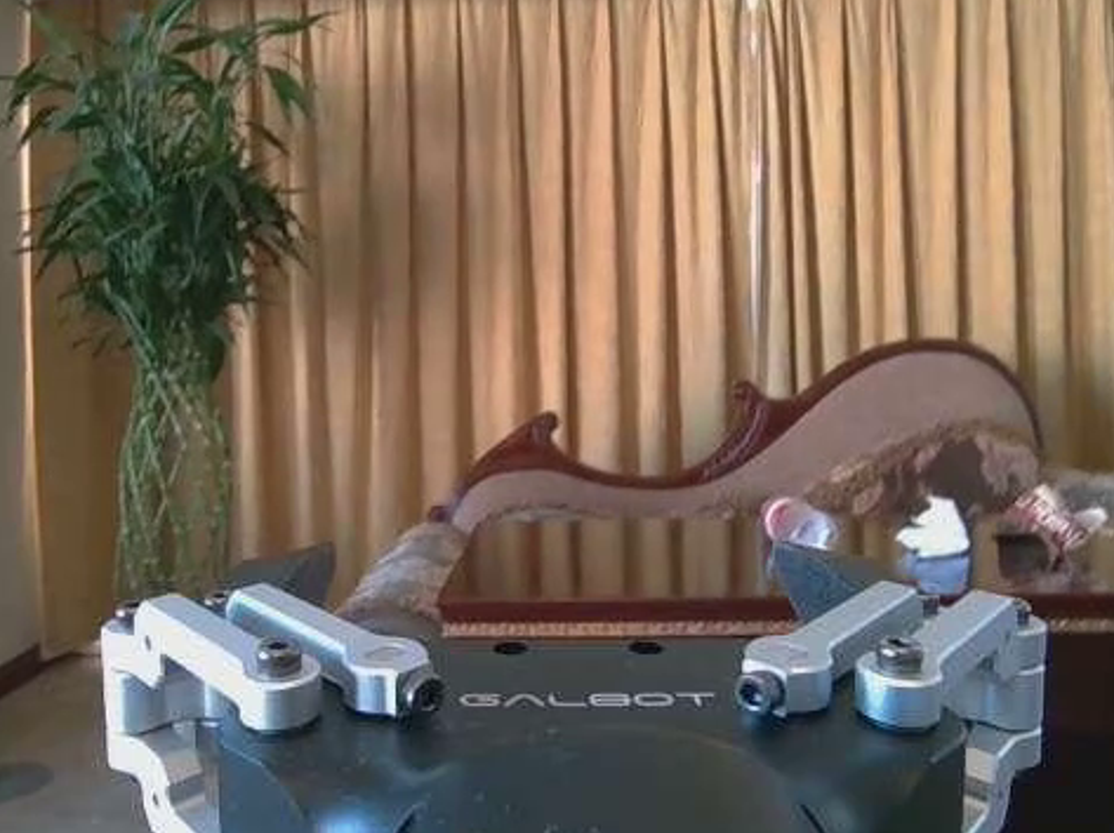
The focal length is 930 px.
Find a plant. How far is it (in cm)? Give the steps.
Pixel: (168, 217)
Edge pixels: (118, 590), (161, 1)
Size in pixels = sqrt((161 - 118)^2 + (590 - 1)^2) = 591 px
Physical size ≈ 156.0 cm
Depth = focal length * physical size / size in pixels = 930 * 156.0 / 591 = 245.5 cm
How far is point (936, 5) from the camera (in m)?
3.163
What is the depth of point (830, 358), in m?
3.147
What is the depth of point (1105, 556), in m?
1.138
